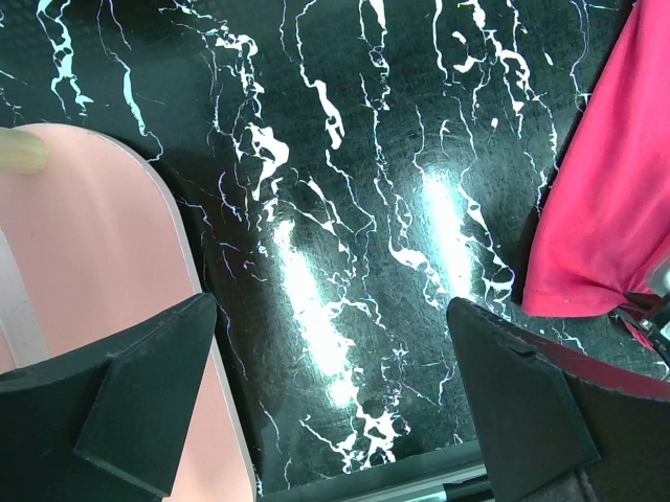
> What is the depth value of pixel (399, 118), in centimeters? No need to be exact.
31 centimeters
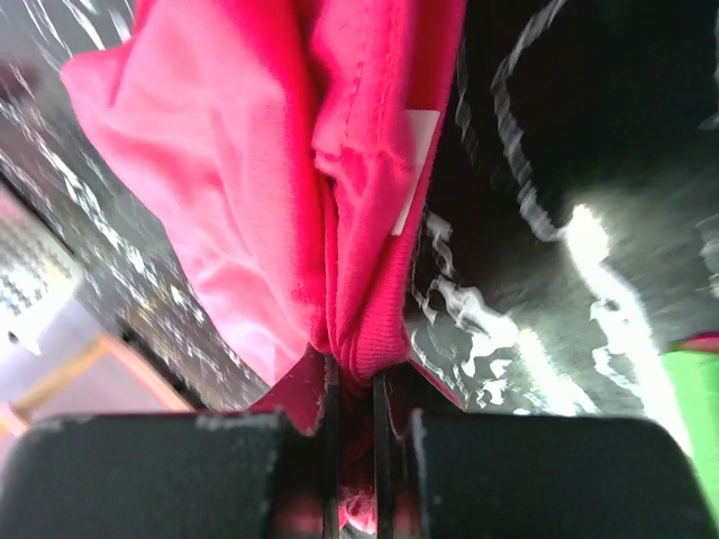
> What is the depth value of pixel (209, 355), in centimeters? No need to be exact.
48 centimeters
